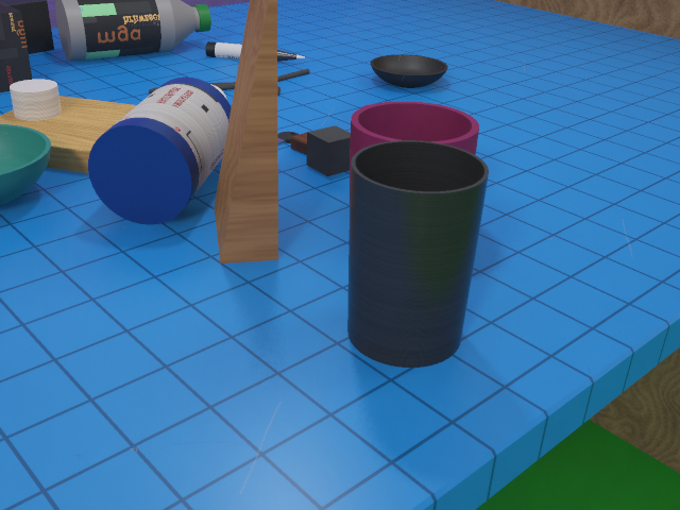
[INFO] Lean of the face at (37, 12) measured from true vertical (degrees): 0
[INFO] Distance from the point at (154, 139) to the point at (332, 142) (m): 0.14
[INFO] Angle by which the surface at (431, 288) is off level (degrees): 89
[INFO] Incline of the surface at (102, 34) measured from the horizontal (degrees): 88
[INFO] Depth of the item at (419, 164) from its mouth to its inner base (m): 0.09
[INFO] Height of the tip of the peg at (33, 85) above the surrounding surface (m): 0.02
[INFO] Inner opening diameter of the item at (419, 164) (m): 0.06
